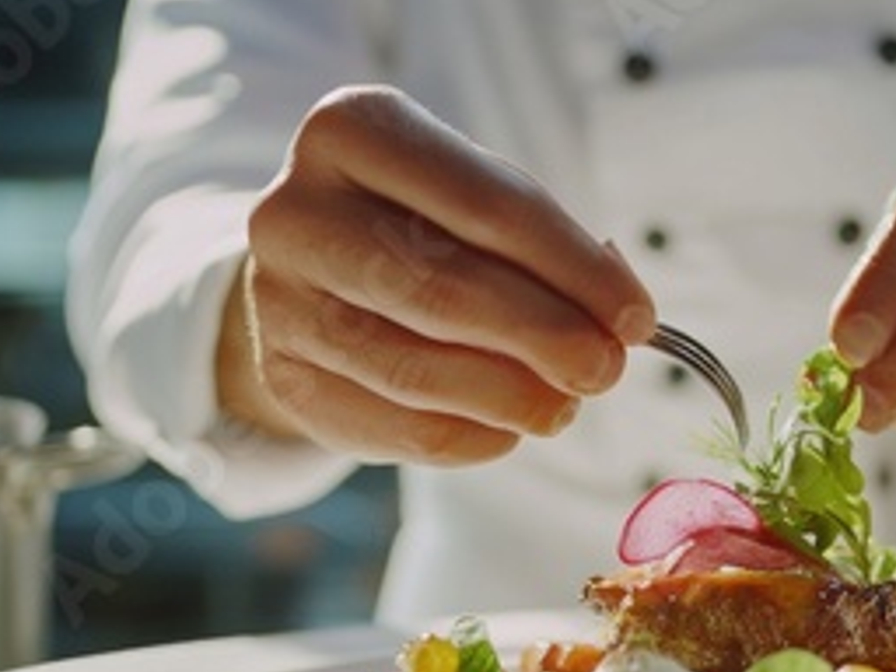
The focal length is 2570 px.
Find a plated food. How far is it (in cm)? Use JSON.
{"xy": [740, 645], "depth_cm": 60.0}
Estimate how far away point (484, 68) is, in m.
0.817
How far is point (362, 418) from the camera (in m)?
0.607
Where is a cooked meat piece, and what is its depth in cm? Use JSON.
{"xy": [754, 617], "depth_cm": 59.9}
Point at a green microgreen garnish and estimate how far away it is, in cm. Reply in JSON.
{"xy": [831, 491], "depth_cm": 60.8}
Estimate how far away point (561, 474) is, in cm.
82.1
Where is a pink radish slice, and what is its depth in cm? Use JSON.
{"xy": [680, 519], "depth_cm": 62.5}
